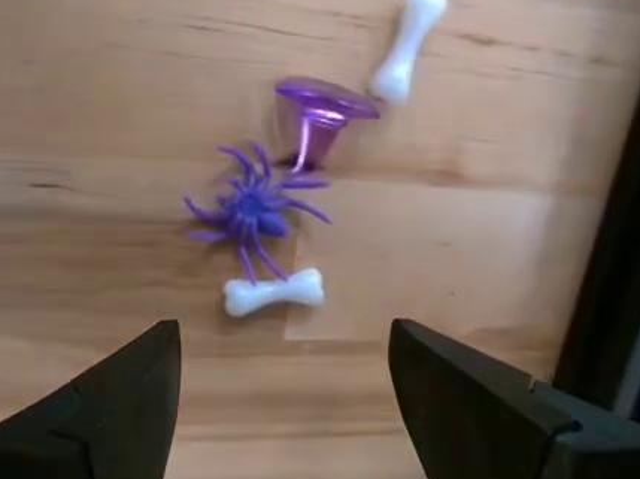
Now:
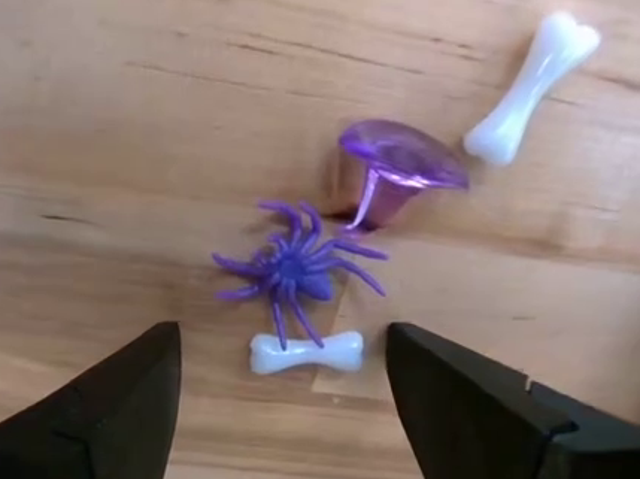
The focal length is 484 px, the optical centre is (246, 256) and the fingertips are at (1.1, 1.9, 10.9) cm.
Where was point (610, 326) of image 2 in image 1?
[516, 244]
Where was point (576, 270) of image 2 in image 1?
[477, 195]
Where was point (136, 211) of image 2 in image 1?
[114, 172]
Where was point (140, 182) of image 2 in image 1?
[117, 146]
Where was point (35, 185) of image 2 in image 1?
[24, 158]
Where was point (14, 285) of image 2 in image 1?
[7, 259]
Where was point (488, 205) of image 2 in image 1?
[398, 142]
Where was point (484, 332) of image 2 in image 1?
[419, 259]
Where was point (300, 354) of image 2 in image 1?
[270, 292]
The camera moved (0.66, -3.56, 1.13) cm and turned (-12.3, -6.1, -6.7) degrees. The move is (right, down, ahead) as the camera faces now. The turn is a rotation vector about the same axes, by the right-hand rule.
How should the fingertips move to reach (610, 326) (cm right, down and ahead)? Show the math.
Same point in image 1: (516, 244)
Lens distortion: small
Corrected for the turn = (516, 244) rotated by (12.3, 6.1, 6.7) degrees = (601, 172)
Disparity in y = 172 − 326 = -154 px
Pixels from centre = 172 − 256 = -84 px
Depth = (focal length × move down − pixels from centre × move ahead) ÷ disparity = (484 × (-3.56) − (-84) × 1.13) ÷ (-154) = (-1723.04 − (-94.92)) ÷ (-154) = -1628.12 ÷ (-154) = 10.6 cm
Right of the camera = (x − centre x) × depth ÷ focal length = (610 − 246) × 10.6 ÷ 484 = 8.0 cm
Down from the camera = (y − centre y) × depth ÷ focal length = (326 − 256) × 10.6 ÷ 484 = 1.5 cm
Offset = (right, down, depth) − fingertips = (8.0, 1.5, 10.6) − (1.1, 1.9, 10.9) = (6.9, -0.4, -0.3) cm
Between the fingers? no
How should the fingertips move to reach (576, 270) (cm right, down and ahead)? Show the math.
Same point in image 1: (477, 195)
Lens distortion: small
Corrected for the turn = (477, 195) rotated by (12.3, 6.1, 6.7) degrees = (570, 112)
Disparity in y = 112 − 270 = -158 px
Pixels from centre = 112 − 256 = -144 px
Depth = (focal length × move down − pixels from centre × move ahead) ÷ disparity = (484 × (-3.56) − (-144) × 1.13) ÷ (-158) = (-1723.04 − (-162.72)) ÷ (-158) = -1560.32 ÷ (-158) = 9.9 cm
Right of the camera = (x − centre x) × depth ÷ focal length = (576 − 246) × 9.9 ÷ 484 = 6.8 cm
Down from the camera = (y − centre y) × depth ÷ focal length = (270 − 256) × 9.9 ÷ 484 = 0.3 cm
Offset = (right, down, depth) − fingertips = (6.8, 0.3, 9.9) − (1.1, 1.9, 10.9) = (5.7, -1.6, -1.0) cm
Between the fingers? no
